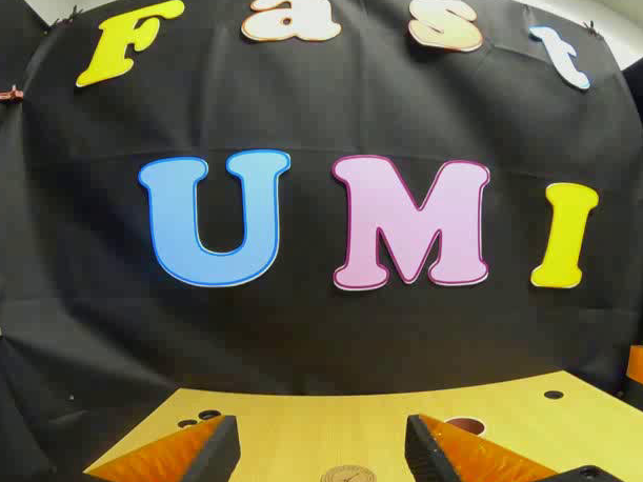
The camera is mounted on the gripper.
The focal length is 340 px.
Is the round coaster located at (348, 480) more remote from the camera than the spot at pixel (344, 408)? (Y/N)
N.

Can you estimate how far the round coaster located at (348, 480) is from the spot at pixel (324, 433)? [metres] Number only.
0.170

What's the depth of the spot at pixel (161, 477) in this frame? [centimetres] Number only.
7.7

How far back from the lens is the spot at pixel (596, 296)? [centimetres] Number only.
69.8

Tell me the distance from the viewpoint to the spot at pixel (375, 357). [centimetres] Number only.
72.5

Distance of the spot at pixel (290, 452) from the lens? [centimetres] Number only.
50.1

